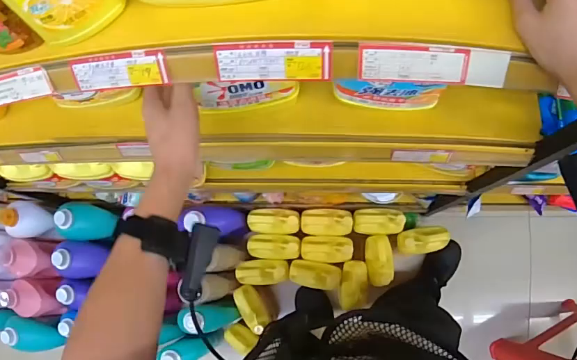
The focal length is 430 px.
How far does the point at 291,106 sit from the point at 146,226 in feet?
0.939

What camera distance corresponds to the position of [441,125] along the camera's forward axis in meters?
0.584

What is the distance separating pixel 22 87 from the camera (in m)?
0.354

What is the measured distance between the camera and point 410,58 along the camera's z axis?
0.324 m

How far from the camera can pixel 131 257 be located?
1.134 feet

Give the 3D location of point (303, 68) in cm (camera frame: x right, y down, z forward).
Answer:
(1.2, -9.0, 33.6)

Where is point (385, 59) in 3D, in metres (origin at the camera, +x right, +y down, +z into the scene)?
(0.078, -0.097, 0.328)

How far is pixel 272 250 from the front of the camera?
114.4cm

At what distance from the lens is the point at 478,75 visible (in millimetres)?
327

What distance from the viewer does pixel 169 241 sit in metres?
0.396

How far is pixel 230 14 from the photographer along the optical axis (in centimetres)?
33.2

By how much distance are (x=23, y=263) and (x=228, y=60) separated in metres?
1.173

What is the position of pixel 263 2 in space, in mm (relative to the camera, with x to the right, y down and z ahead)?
(-21, -145, 328)

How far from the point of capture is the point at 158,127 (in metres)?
0.413
